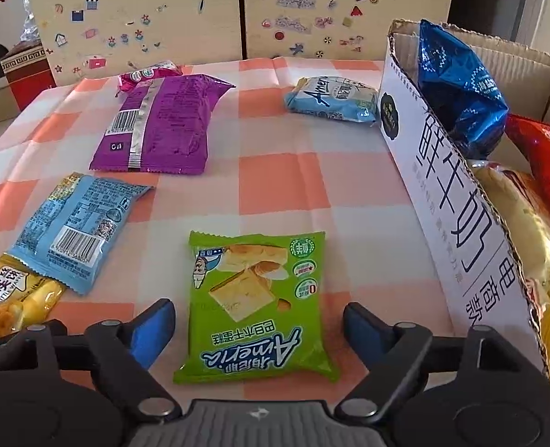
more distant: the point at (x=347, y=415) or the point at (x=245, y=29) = the point at (x=245, y=29)
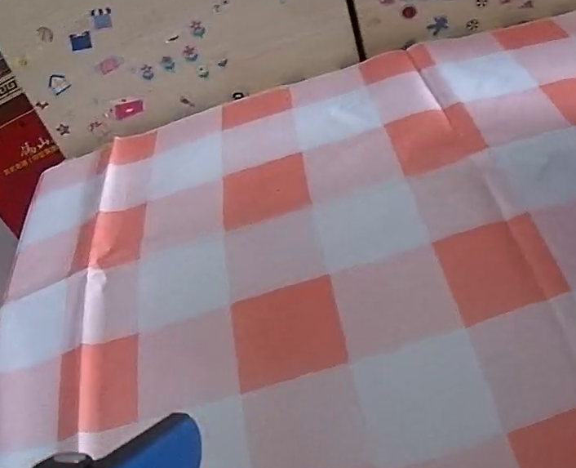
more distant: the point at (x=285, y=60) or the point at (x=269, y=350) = the point at (x=285, y=60)
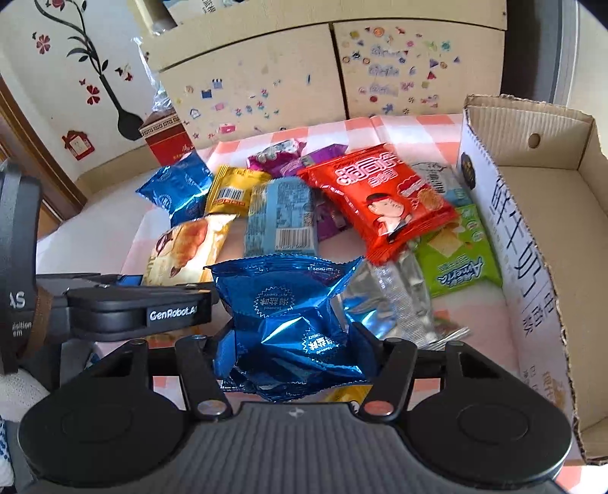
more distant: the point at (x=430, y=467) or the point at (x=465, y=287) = the point at (x=465, y=287)
